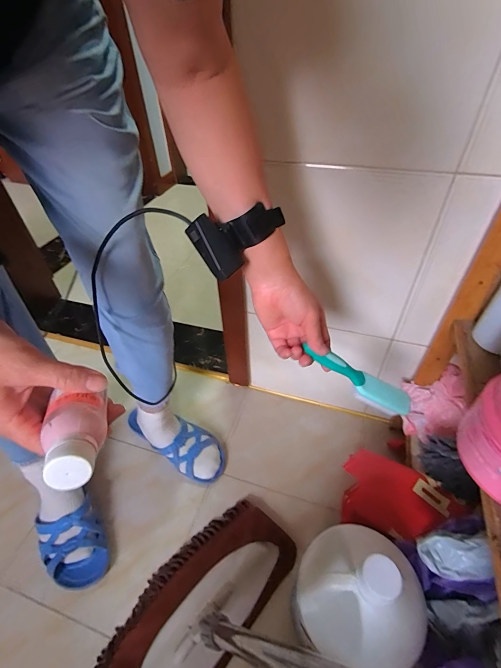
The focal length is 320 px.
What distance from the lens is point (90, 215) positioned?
0.396 m

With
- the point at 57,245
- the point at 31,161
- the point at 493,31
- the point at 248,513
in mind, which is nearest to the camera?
the point at 493,31

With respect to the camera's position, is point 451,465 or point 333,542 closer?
point 333,542

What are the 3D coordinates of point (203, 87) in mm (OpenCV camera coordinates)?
(-43, -224, 295)

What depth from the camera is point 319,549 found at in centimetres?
42.8

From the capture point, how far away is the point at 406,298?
1.794 ft

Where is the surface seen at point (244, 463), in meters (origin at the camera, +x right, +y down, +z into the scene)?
(-0.013, 0.293, 0.736)

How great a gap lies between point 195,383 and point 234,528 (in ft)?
1.244

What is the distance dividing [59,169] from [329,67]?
1.138 feet

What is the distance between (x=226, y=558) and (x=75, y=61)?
754mm

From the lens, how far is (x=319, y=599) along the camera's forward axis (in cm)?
39.1

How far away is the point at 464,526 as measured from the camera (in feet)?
1.450

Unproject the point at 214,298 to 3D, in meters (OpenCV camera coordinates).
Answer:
(-0.113, -0.110, 1.007)

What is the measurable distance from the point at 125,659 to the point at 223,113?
740 mm

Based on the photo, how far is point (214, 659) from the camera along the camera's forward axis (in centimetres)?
49.4

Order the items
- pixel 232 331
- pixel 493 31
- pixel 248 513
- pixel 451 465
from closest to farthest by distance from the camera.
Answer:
pixel 493 31
pixel 451 465
pixel 248 513
pixel 232 331

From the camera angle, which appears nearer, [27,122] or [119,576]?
[27,122]

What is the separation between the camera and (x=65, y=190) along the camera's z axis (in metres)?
0.392

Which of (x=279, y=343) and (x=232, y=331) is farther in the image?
(x=232, y=331)

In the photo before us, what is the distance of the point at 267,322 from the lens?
0.419 metres

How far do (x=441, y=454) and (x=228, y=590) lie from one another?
16.66 inches

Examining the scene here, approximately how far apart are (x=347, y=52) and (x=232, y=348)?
545mm

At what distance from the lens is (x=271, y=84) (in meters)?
0.415
